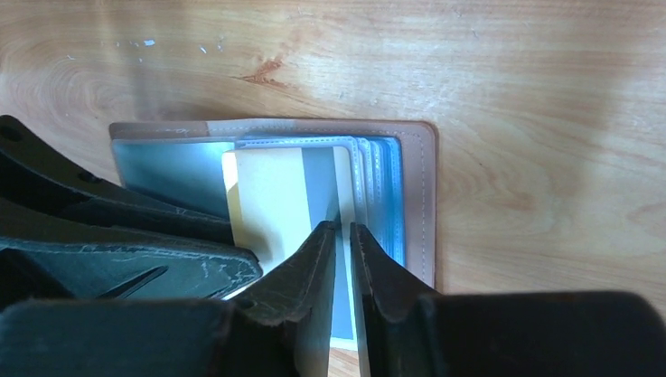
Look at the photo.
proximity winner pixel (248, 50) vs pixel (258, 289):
pixel (258, 289)
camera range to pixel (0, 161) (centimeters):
15.0
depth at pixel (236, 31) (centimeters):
16.2
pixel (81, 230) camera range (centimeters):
14.4
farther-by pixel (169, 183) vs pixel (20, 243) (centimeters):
5.0
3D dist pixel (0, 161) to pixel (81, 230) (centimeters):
4.4
